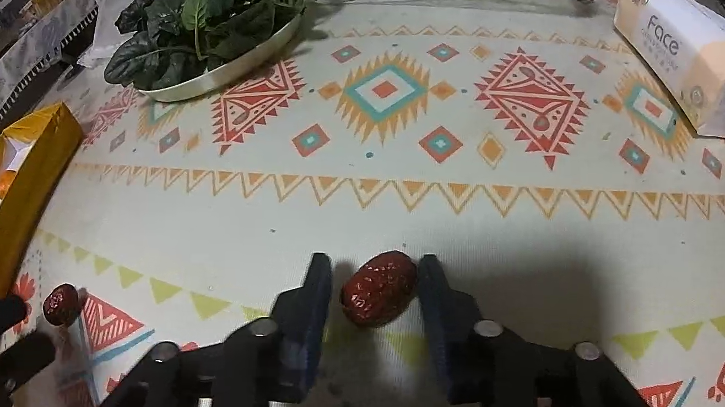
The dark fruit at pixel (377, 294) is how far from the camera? 0.112 m
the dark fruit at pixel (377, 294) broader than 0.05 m Nope
